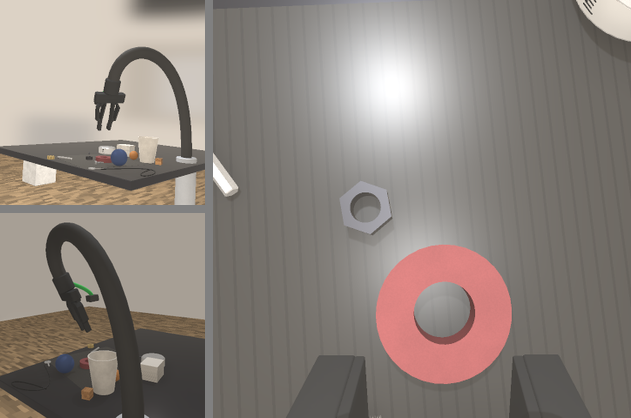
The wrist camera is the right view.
Camera distance of the nut seen at x=355, y=197?
=> 227 mm
Camera distance of the surface at x=379, y=301?
=> 213 mm
Camera distance of the surface at x=546, y=90?
=> 248 mm
Camera distance of the surface at x=353, y=102?
=> 244 mm
Camera distance of the surface at x=221, y=358?
=> 227 mm
Camera distance of the surface at x=345, y=129?
=> 242 mm
